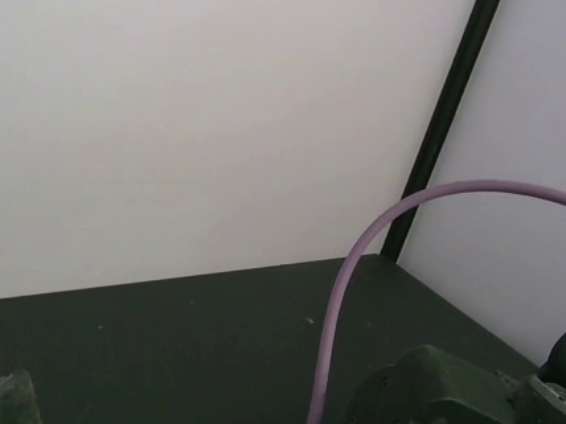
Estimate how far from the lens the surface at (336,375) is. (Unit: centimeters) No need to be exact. 66 centimeters
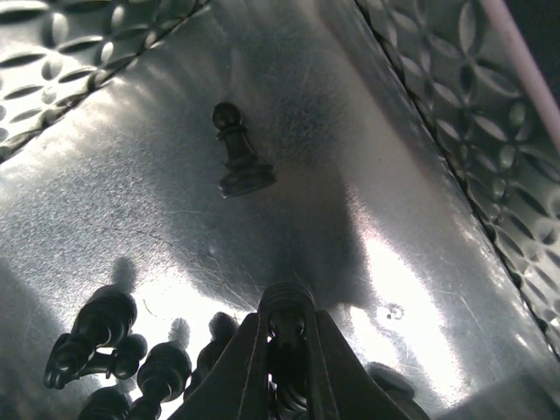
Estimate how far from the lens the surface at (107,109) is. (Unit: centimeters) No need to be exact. 10 centimeters
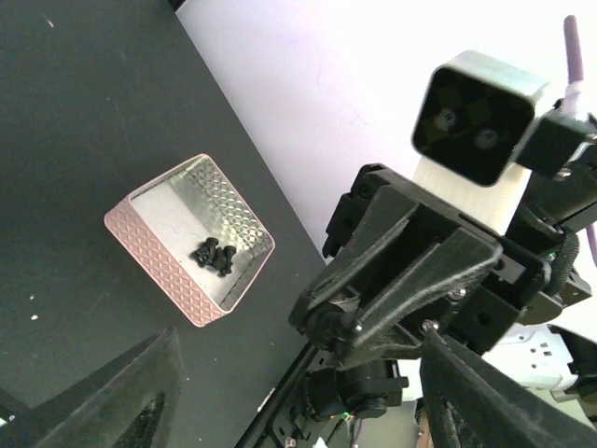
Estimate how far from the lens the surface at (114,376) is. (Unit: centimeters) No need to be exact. 7 centimeters
